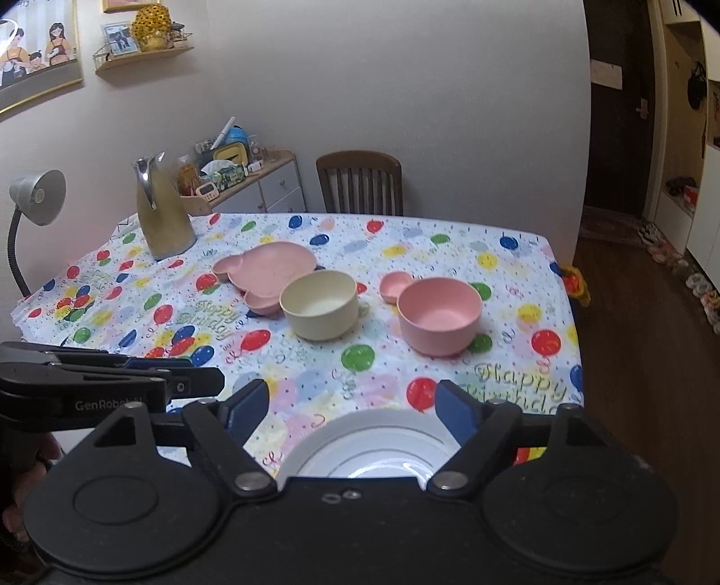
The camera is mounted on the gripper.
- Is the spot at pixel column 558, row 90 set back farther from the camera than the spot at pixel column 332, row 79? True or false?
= False
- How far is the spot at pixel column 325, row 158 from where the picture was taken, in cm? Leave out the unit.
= 138
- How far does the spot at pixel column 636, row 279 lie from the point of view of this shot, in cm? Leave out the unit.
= 155
